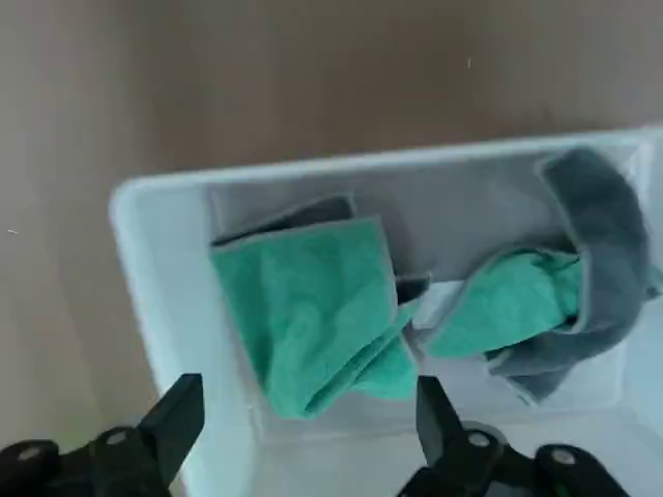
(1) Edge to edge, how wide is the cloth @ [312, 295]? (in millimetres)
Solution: That'd be about 117 mm.
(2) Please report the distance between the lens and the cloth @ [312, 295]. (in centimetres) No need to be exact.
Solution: Around 25 cm.
